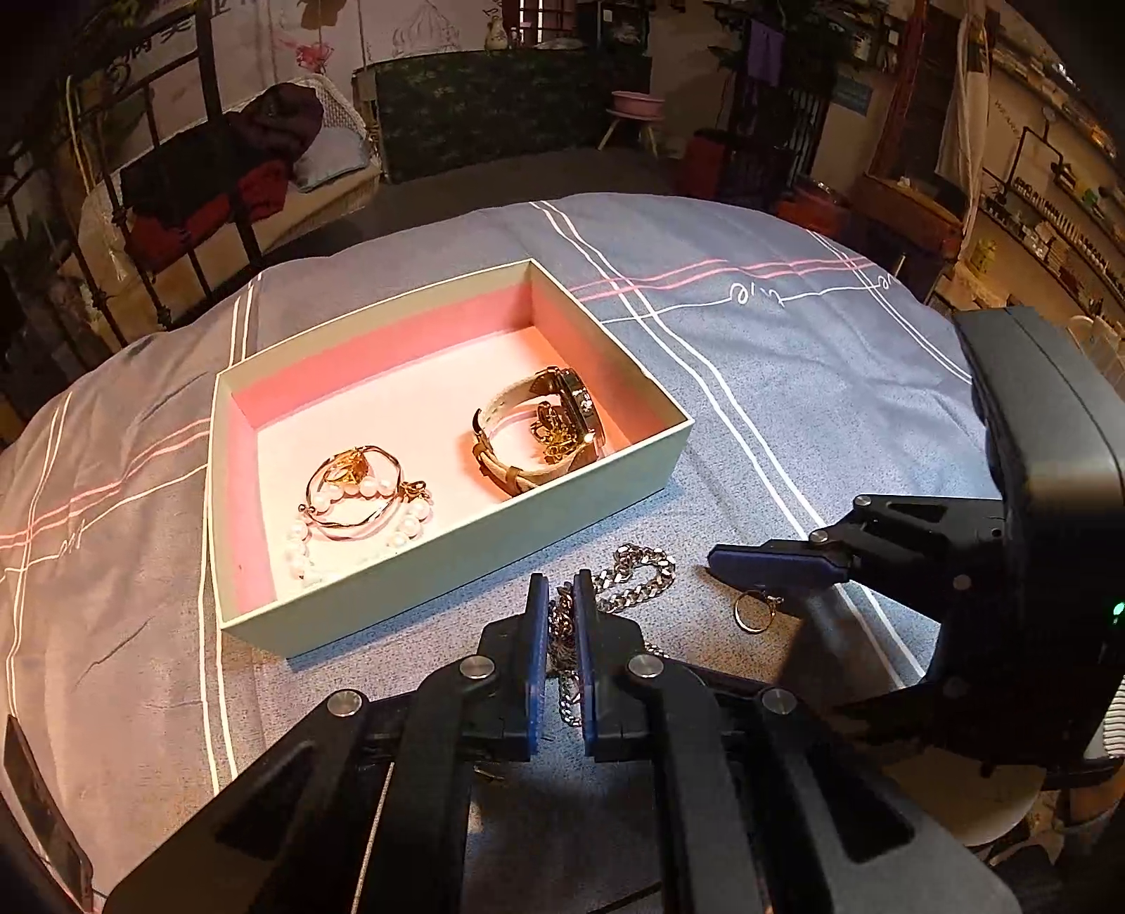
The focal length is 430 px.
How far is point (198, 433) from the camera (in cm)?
22.9
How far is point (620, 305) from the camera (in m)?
0.29
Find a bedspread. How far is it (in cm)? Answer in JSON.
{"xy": [822, 388], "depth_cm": 25.5}
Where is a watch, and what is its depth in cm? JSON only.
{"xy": [568, 429], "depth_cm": 20.8}
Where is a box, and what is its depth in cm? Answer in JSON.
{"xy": [400, 372], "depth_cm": 24.5}
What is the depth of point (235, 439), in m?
0.18
